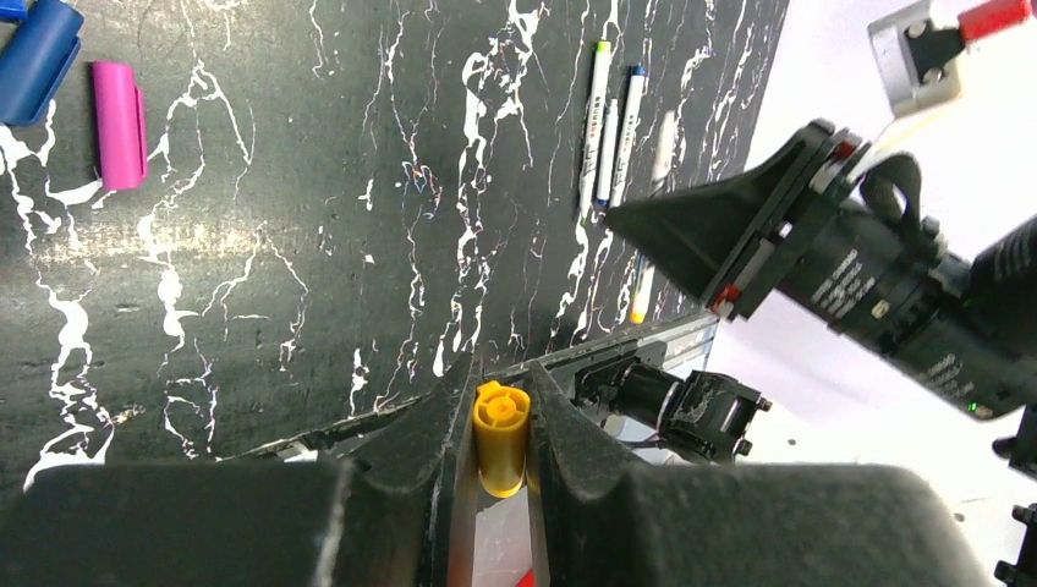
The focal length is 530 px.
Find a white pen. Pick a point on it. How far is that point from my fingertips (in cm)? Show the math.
Where the fingertips would meet: at (502, 365), depth ≈ 14.9 cm
White pen: at (603, 55), depth ≈ 38.3 cm
Forward = object depth − fingertip depth = 38.3 − 14.9 = 23.4 cm
Right of the fingertips ≈ 7.1 cm
Down from the fingertips ≈ -19.6 cm
Straight-line distance = √(forward² + right² + down²) = √(23.4² + 7.1² + (-19.6)²) = 31.3 cm
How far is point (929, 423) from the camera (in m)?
0.65
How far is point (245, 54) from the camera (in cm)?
21.0
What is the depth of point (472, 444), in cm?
10.5
